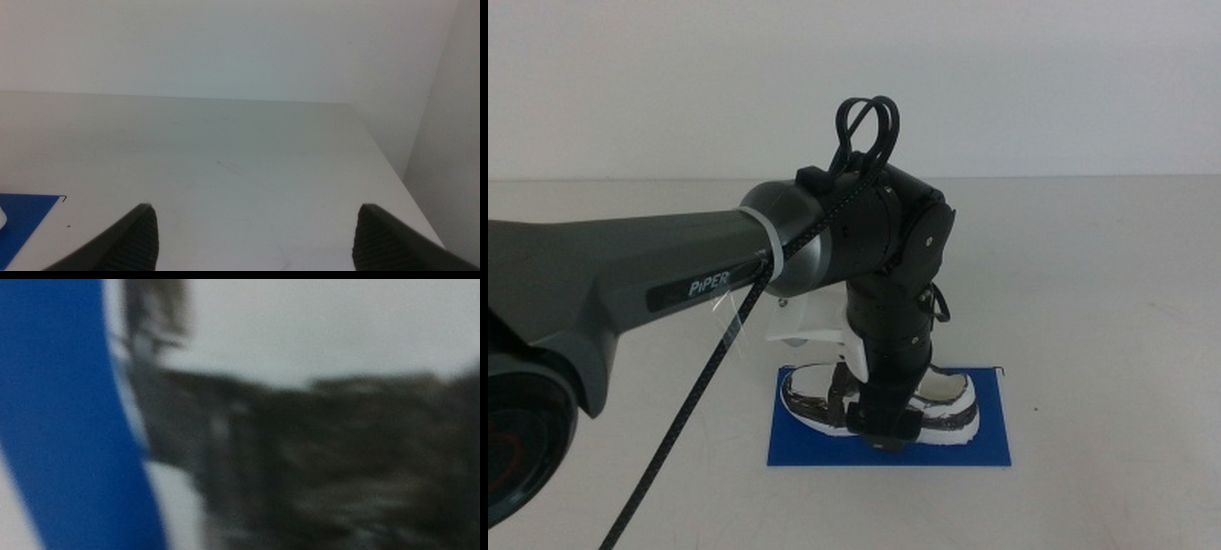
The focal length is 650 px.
Which one is more in the foreground, the spot at pixel 376,511 or the mat at 41,404? Answer: The spot at pixel 376,511.
whether the spot at pixel 104,488 is farther from the viewer than the shoe at 314,478 Answer: Yes.
What's the camera depth reading for the spot at pixel 281,336? Answer: 83 millimetres.
Compute the depth of the spot at pixel 68,404 in camera coordinates. Answer: 120 millimetres.
Of the spot at pixel 461,452 and the spot at pixel 65,286, is the latter farther from the camera? Answer: Yes.
How far does the spot at pixel 158,300 lie from the point of view of this shot? Answer: 83 millimetres.
